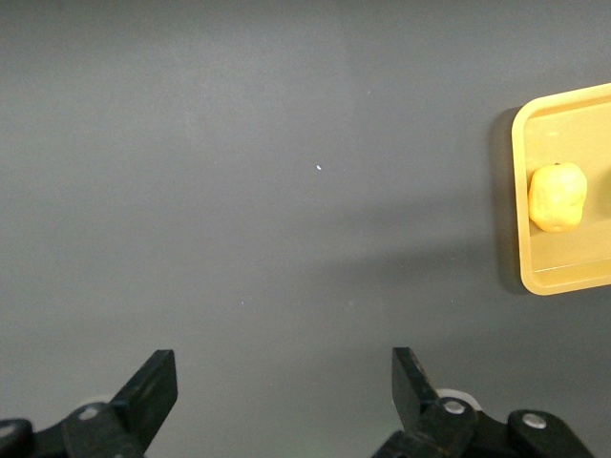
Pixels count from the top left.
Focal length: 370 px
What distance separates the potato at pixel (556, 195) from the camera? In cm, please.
approx. 45.2cm
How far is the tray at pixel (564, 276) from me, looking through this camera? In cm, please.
approx. 51.4cm
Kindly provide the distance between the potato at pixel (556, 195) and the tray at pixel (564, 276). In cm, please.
approx. 13.5cm
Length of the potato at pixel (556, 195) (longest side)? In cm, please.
approx. 8.8cm
